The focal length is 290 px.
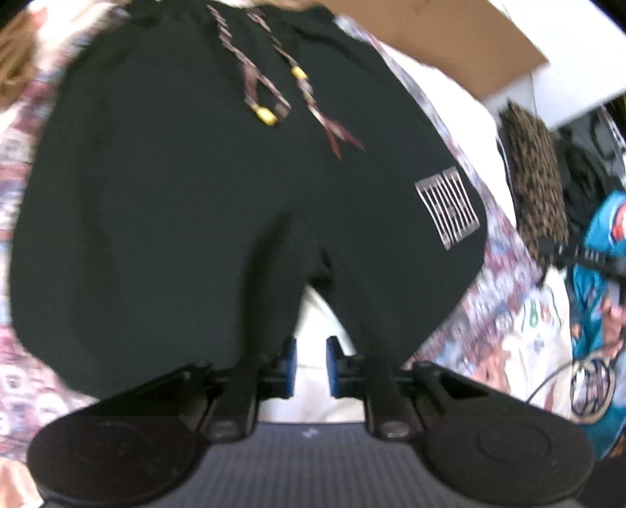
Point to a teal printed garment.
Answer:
(599,352)

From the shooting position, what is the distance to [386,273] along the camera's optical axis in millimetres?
256

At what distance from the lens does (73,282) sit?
157mm

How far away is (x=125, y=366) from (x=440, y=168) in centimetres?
39.0

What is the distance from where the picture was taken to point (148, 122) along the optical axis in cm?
19.7

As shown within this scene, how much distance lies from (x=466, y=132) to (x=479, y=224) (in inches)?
7.00

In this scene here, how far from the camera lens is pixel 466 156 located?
0.373 m

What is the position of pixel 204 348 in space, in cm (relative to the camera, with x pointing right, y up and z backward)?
(-7.1, -5.0, -18.0)

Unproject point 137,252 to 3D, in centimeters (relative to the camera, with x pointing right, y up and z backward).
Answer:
(-12.4, 1.5, -18.1)

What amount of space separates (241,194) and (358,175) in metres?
0.118

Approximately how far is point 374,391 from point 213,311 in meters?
0.140

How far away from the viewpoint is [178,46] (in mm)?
209

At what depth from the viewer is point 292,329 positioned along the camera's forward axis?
0.714 ft

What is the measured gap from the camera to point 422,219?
29.6 centimetres

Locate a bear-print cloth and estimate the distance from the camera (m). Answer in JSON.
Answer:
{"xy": [505, 266], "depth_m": 0.358}

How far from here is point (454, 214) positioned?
0.323 metres

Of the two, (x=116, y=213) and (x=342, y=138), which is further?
(x=342, y=138)

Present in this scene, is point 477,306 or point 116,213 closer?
point 116,213
